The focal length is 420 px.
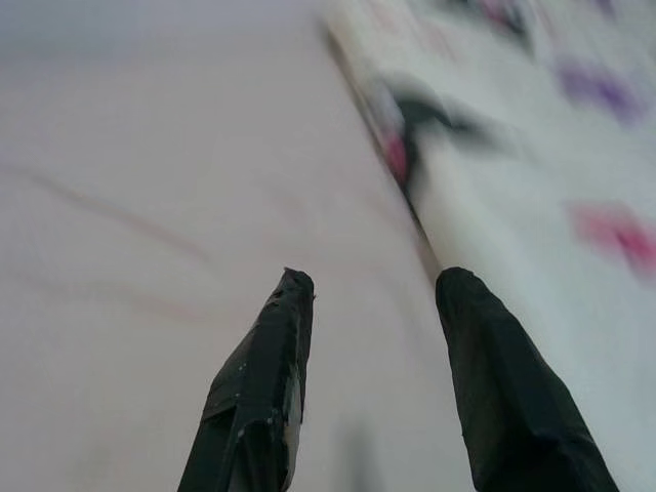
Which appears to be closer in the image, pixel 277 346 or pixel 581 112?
pixel 277 346

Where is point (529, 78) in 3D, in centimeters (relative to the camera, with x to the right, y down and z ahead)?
(24.0, -20.7, 51.0)

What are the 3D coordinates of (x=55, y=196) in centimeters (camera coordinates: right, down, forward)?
(-27.0, -4.8, 39.9)

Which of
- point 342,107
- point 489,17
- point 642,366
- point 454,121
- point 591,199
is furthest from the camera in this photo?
point 489,17

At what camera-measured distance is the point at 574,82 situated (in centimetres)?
51.1

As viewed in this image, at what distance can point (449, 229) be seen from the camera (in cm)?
32.5

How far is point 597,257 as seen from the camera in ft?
0.998

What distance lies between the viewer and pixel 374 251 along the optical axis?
344 millimetres

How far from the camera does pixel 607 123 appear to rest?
1.439 feet

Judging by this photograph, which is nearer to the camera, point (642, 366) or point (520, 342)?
point (520, 342)

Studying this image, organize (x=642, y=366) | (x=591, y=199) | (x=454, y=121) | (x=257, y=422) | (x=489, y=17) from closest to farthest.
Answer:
(x=257, y=422), (x=642, y=366), (x=591, y=199), (x=454, y=121), (x=489, y=17)

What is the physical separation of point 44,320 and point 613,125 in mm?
549

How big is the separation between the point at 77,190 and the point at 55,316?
6.53 inches

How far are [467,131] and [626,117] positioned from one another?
0.199 metres

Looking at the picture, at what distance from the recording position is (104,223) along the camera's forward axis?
369 millimetres

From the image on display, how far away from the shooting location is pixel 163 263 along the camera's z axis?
1.094 ft

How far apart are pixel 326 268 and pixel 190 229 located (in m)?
0.130

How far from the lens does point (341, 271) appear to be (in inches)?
12.90

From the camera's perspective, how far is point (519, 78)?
0.506 metres

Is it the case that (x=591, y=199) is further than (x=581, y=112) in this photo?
No

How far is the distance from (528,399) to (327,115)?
497 mm

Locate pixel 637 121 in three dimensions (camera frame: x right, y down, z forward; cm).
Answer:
(32.5, -13.4, 44.5)

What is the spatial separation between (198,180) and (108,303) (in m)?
0.164
